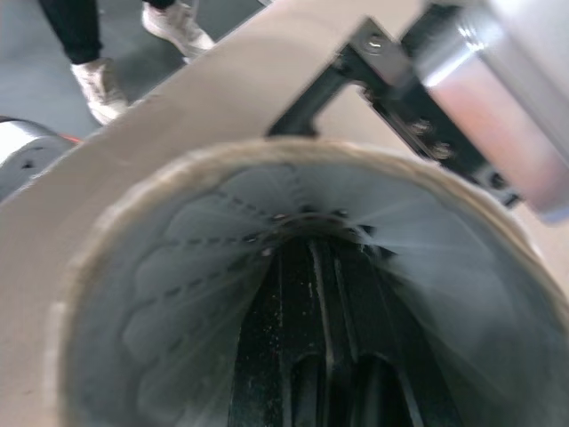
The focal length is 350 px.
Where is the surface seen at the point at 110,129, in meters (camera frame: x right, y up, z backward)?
(-0.099, 0.046, -0.193)

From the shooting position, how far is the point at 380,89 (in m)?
0.099

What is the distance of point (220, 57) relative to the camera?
0.228m

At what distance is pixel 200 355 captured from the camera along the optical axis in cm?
7.3

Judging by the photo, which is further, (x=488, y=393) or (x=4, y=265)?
(x=4, y=265)

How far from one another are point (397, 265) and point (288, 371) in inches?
1.46

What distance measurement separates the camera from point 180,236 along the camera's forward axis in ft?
0.211

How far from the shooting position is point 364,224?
0.270 feet

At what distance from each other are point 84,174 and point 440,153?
0.559 ft

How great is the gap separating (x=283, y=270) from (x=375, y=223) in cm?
2.4

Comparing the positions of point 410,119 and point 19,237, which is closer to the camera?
point 410,119

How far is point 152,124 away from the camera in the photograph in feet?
0.656

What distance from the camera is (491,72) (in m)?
0.069

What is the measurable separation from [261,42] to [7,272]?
199 mm

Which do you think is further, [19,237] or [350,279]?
[19,237]

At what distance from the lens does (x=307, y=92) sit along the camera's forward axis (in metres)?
0.114

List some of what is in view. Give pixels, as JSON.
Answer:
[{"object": "shuttlecock", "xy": [196, 268]}]

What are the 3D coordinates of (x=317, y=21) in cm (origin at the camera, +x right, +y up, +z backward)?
(2.2, 14.1, -25.9)
